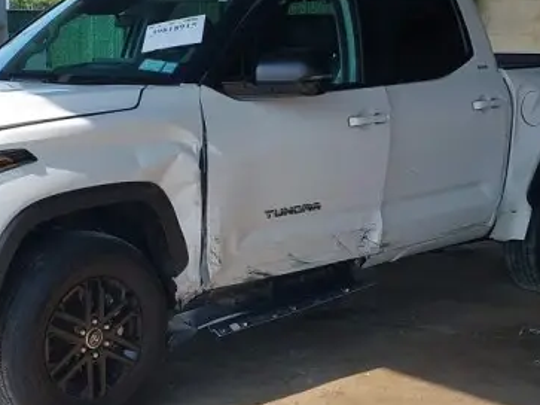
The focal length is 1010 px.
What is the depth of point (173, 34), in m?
4.941
